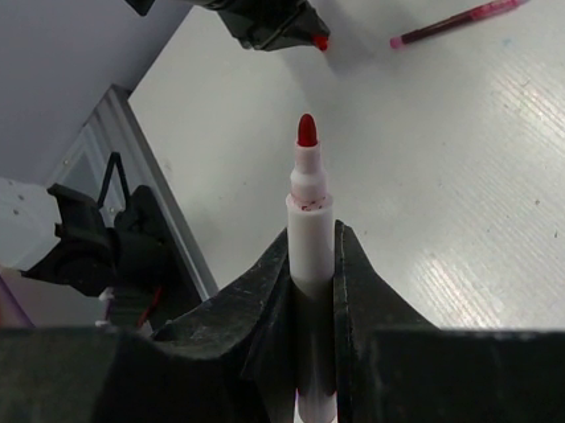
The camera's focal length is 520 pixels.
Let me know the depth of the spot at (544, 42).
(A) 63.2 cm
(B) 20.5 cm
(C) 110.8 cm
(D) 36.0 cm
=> D
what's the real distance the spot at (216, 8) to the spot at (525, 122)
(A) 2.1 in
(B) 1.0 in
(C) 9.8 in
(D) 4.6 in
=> C
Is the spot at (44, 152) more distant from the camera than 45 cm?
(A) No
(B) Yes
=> B
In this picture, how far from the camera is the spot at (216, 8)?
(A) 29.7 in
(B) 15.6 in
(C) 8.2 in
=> B
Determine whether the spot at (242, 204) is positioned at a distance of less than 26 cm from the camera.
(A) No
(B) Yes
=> A
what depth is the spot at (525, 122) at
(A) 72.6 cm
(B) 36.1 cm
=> B
